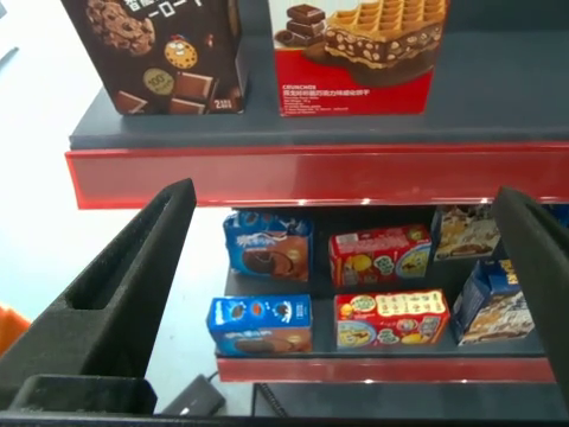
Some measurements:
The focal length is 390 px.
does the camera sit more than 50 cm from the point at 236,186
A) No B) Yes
A) No
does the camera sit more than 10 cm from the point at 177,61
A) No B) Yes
B) Yes
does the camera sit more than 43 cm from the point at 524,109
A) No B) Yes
A) No
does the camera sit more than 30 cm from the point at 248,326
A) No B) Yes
B) Yes
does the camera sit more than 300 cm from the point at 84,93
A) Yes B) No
B) No
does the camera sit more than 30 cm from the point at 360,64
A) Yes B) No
B) No
